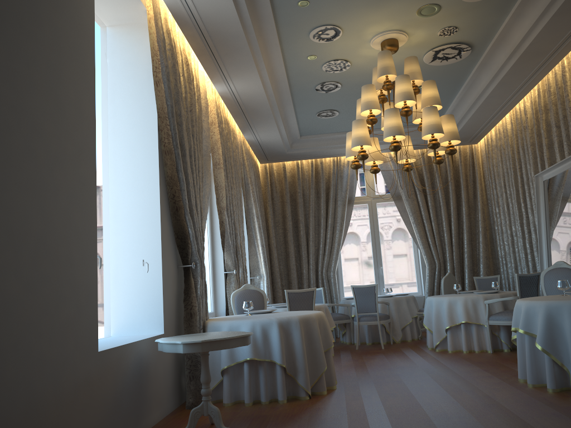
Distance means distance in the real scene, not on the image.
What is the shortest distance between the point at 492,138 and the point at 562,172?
3.58 m

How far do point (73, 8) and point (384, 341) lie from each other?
752cm

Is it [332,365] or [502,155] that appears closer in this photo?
[332,365]

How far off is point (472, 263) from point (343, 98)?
483cm

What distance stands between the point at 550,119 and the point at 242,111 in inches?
195

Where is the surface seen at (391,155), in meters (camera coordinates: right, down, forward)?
(2.43, -1.34, 11.36)

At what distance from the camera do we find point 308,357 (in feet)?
17.1

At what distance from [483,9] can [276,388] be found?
505cm

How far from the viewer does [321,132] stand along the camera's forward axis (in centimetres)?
1037

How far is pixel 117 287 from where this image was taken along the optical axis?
493 centimetres

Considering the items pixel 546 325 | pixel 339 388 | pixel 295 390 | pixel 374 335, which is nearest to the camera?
pixel 546 325

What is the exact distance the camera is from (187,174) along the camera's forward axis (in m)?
5.40

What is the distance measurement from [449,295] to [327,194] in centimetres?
433

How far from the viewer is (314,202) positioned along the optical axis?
37.1 ft

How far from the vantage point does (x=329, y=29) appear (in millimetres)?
6238

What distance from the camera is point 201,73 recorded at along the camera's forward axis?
23.1 feet

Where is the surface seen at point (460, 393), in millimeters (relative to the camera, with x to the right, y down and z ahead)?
(1693, 1736, 4774)

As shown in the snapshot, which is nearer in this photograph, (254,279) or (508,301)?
(508,301)

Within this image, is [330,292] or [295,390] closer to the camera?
[295,390]

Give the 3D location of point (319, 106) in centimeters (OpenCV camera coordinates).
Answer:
(62, -194, 887)

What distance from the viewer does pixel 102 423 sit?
3442mm

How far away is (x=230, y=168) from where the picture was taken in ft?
26.0

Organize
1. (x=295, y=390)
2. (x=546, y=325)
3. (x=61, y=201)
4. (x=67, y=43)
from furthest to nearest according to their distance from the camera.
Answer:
1. (x=295, y=390)
2. (x=546, y=325)
3. (x=67, y=43)
4. (x=61, y=201)
